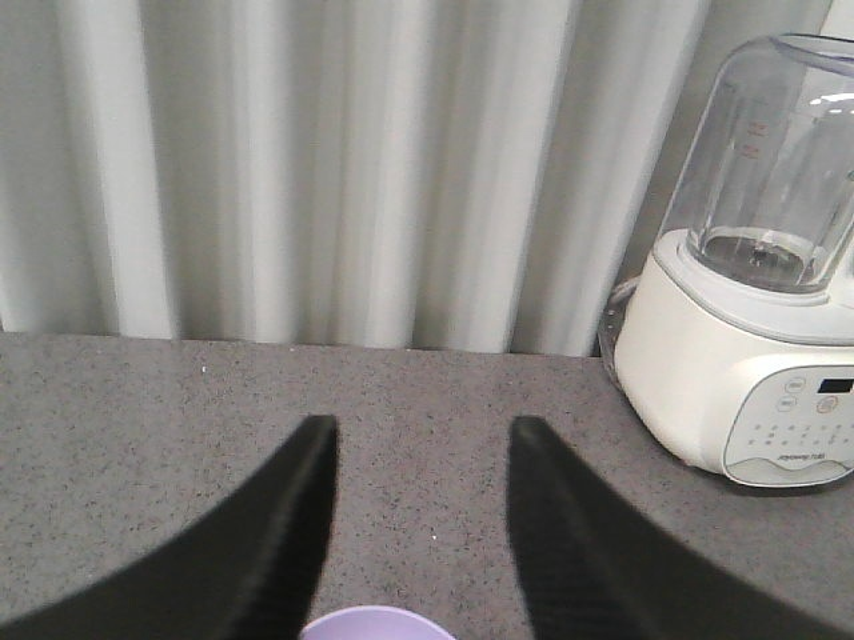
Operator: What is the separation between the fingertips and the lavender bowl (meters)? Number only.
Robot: 0.333
